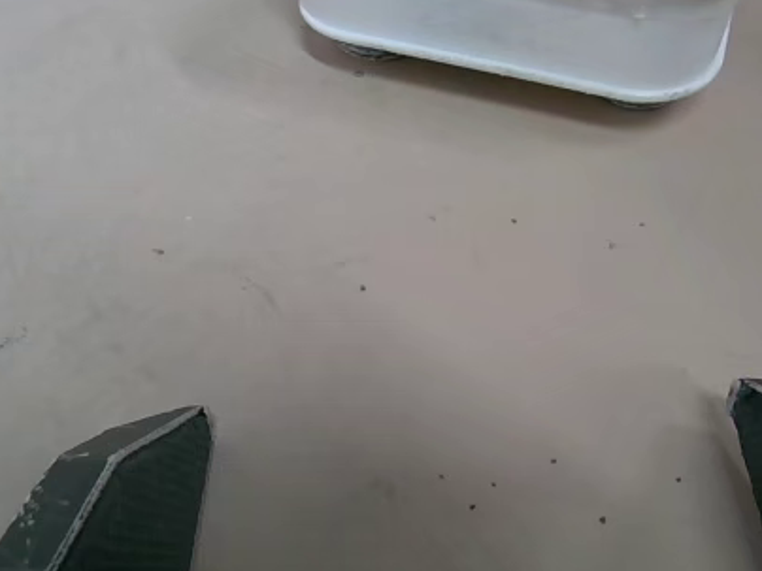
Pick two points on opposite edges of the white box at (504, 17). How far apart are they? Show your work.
Physical span: about 7.8 cm
Opposite edges: (302, 17), (730, 17)
Apparent span = 730 - 302 = 428 px
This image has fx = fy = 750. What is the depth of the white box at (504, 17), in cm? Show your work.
Distance from the camera = focal length * physical span / apparent span = 750 * 7.8 / 428 = 13.7 cm
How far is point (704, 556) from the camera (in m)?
0.097
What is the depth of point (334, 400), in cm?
11.1
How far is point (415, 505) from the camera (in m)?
0.101
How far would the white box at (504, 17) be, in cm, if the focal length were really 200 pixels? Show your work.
Distance from the camera = focal length * physical span / apparent span = 200 * 7.8 / 428 = 3.6 cm
